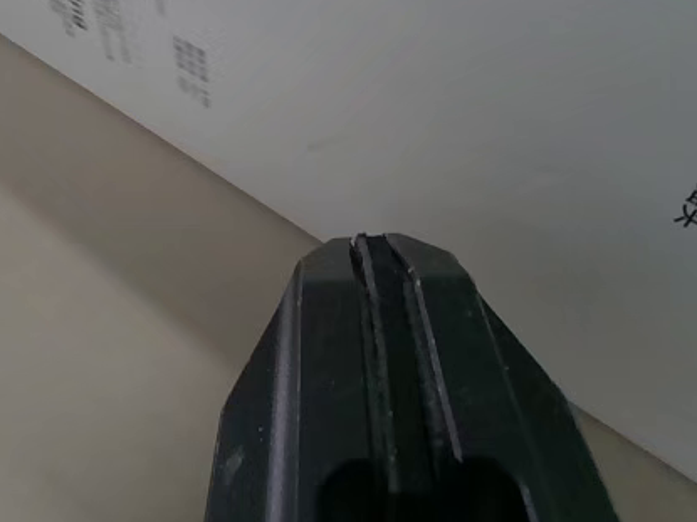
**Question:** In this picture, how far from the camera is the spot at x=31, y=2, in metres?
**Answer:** 0.152 m

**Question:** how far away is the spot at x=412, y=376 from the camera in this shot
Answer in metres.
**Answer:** 0.065 m

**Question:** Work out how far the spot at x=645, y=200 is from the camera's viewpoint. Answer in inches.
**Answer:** 3.3 in

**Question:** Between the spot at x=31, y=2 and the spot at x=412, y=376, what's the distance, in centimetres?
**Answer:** 14.0 cm

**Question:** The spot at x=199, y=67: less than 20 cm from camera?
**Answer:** yes

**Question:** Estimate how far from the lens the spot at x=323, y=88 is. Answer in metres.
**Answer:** 0.106 m

